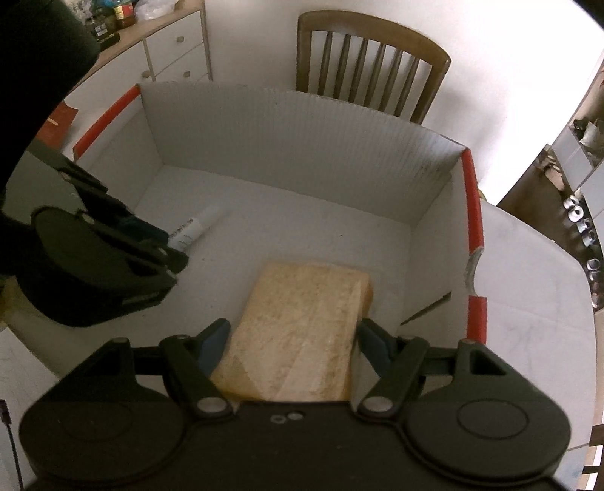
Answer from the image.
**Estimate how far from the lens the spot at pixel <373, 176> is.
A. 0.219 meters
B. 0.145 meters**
A. 0.219 meters

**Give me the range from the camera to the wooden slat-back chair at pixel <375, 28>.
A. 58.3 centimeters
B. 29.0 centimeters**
A. 58.3 centimeters

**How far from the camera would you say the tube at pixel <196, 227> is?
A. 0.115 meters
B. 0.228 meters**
B. 0.228 meters

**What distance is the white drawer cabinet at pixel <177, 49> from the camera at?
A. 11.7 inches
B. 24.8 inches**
B. 24.8 inches

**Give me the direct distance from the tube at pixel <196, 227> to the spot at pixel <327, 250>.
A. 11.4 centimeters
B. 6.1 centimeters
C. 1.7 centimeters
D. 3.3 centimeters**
A. 11.4 centimeters

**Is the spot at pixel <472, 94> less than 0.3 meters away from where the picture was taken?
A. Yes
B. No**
B. No

